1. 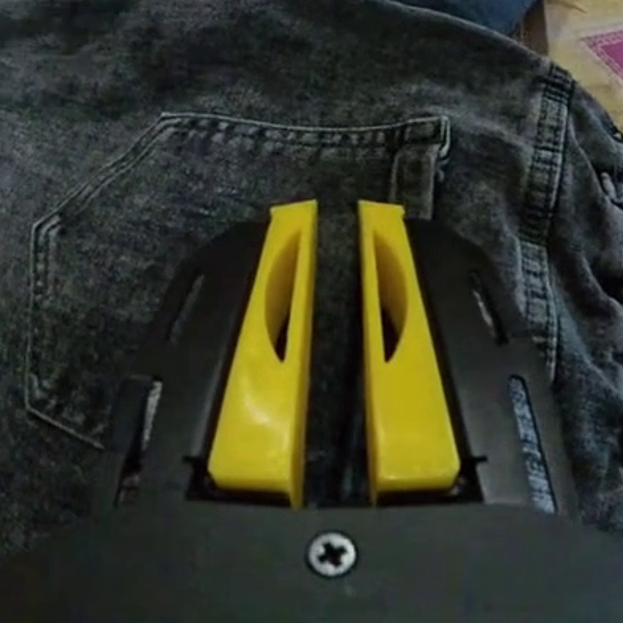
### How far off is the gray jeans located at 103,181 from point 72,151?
3.9 centimeters

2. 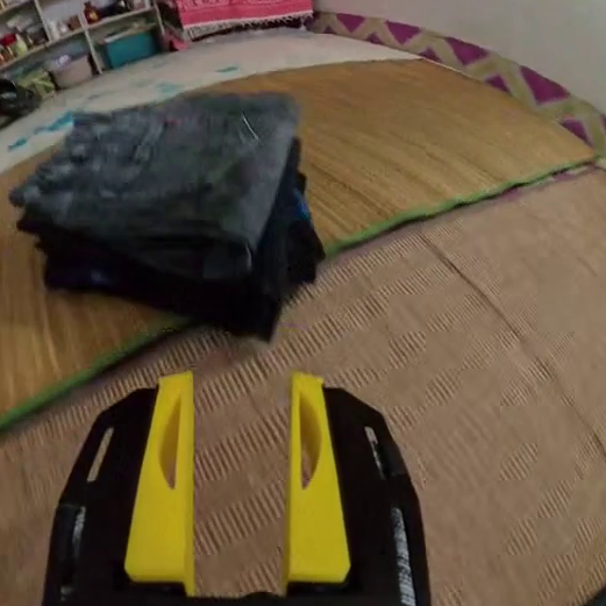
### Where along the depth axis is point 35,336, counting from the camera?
32.8 centimeters

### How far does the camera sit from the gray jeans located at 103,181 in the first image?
21.6 centimeters

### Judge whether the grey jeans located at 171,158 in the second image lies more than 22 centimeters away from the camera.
yep

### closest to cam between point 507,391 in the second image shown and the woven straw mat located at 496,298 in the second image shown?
point 507,391 in the second image shown

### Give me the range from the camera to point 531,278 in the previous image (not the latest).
17.4 centimeters

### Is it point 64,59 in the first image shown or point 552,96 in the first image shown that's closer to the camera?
point 552,96 in the first image shown

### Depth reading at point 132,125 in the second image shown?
40.5 centimeters

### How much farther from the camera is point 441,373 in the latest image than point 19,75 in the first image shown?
8.3 centimeters

